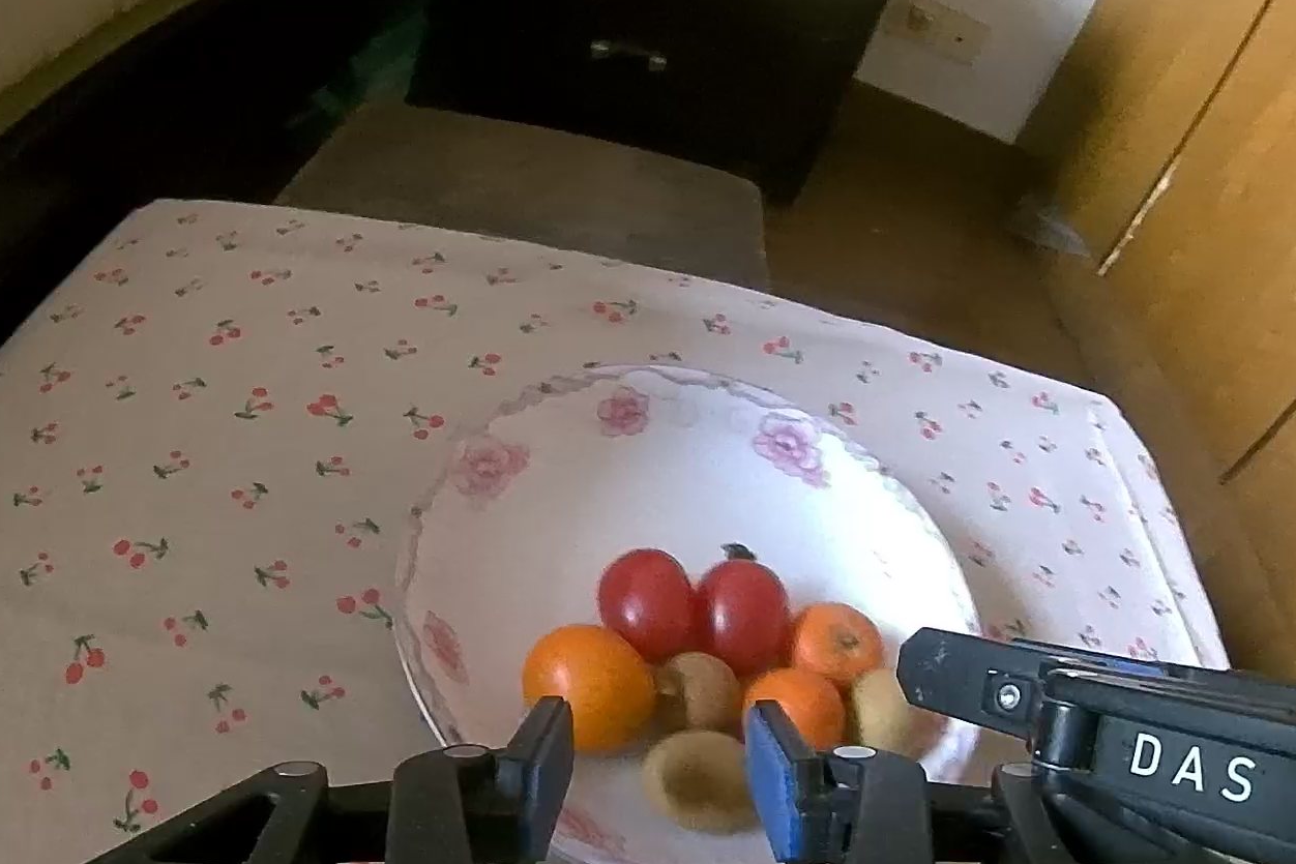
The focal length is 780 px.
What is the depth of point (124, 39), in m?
0.29
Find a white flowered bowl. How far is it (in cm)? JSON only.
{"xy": [600, 463], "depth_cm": 27.3}
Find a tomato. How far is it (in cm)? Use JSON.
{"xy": [646, 598], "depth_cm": 22.3}
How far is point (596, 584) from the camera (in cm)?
25.1
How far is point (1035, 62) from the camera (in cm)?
109.7
